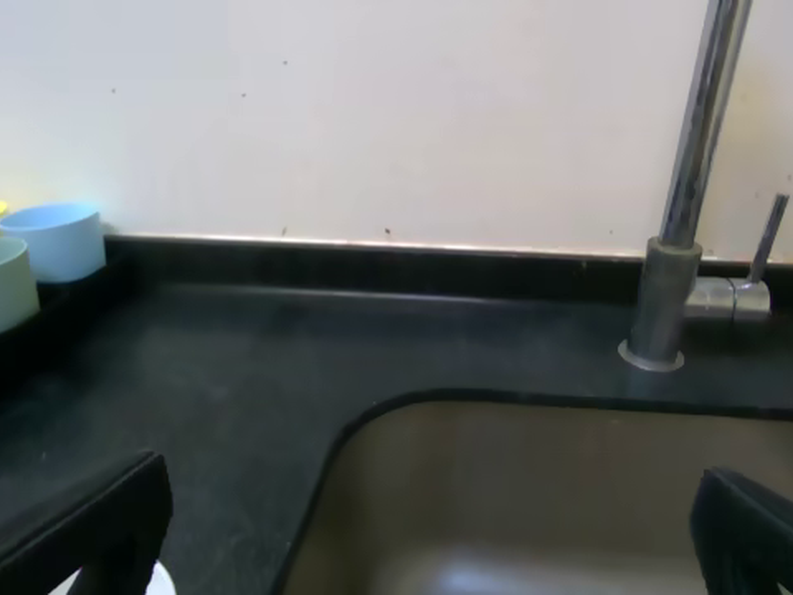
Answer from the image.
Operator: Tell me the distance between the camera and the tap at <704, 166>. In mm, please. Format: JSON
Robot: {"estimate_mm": 354}
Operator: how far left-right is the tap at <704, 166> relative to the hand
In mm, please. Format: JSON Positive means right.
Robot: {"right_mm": 171}
